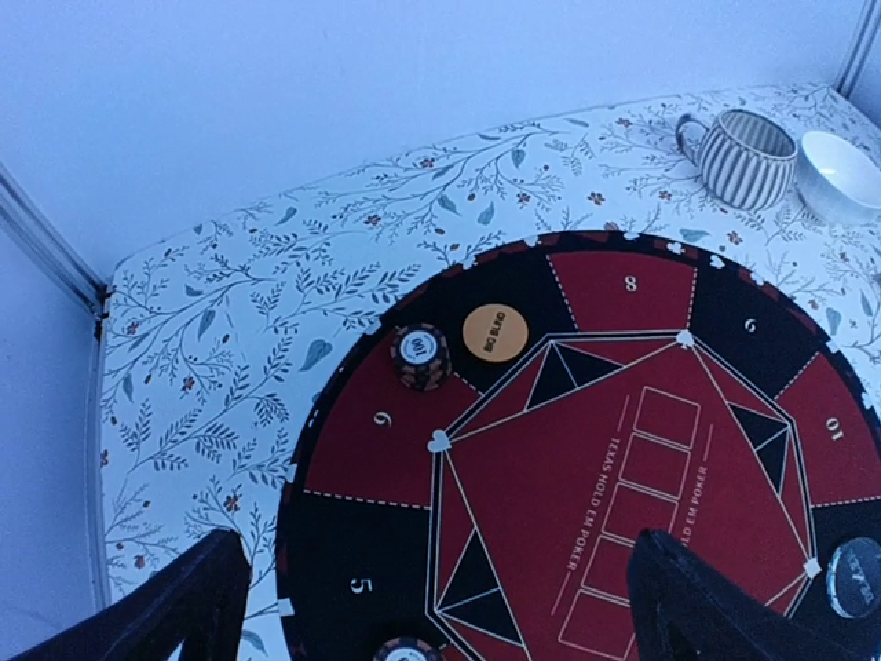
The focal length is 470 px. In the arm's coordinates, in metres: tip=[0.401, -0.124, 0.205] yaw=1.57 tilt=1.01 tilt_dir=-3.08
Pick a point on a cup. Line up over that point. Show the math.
Cup: at (745, 157)
Spot straight below the gripper: (466, 580)
Offset right in the picture ≈ 0.265 m
Offset up in the picture ≈ 0.303 m
Picture right, in the arm's axes = (cos(yaw), sin(yaw)) = (cos(1.57), sin(1.57)) = (0.001, 1.000)
Picture up, in the arm's axes = (-sin(yaw), cos(yaw)) = (-1.000, 0.001)
Move = offset right · picture right + offset up · picture up = 0.265 · (0.001, 1.000) + 0.303 · (-1.000, 0.001) = (-0.303, 0.265) m
Target = tip + move = (0.401, -0.124) + (-0.303, 0.265) = (0.098, 0.141) m
Distance to move = √((-0.303)² + 0.265²) = 0.403 m
Lined up before the move (within 0.02 m)? 0.403 ≥ 0.02, so no
